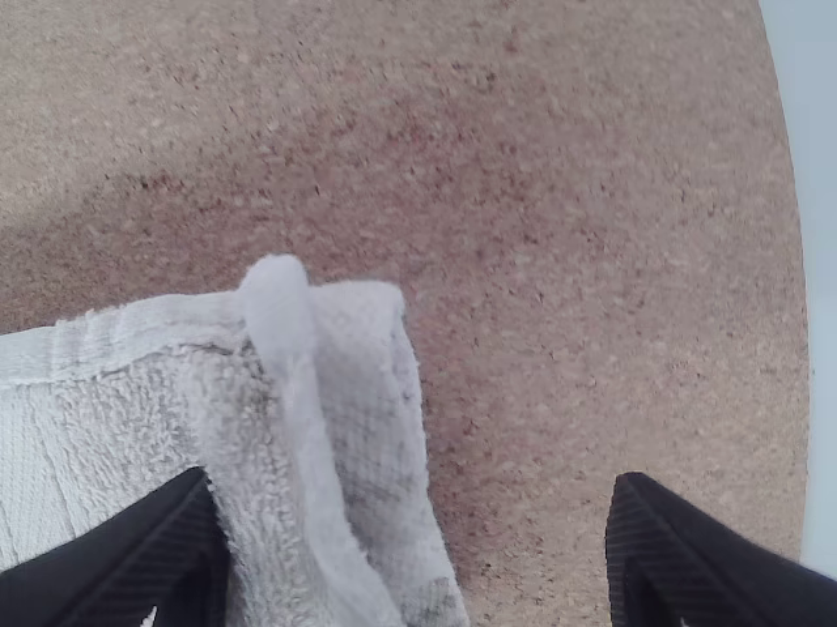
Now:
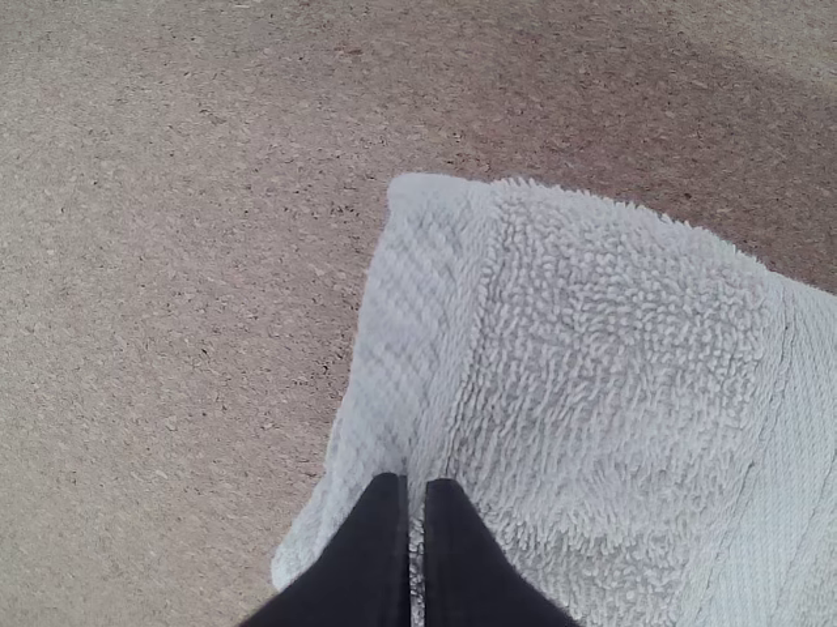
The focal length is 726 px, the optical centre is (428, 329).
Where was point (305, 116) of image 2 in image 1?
out of view
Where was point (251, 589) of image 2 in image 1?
out of view
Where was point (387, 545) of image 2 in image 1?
on the gripper
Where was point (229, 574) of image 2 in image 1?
out of view
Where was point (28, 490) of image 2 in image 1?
out of view
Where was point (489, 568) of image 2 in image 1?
on the gripper
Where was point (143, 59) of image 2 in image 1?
out of view
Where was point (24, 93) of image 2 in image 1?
out of view
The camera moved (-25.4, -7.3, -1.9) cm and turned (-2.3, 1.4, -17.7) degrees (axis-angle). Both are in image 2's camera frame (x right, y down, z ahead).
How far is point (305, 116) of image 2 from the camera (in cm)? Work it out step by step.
In image 1: out of view, so can't triangulate
Depth by eye ≈ 15.2 cm
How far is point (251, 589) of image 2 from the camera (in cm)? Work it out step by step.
In image 1: out of view, so can't triangulate
Depth by eye ≈ 15.8 cm
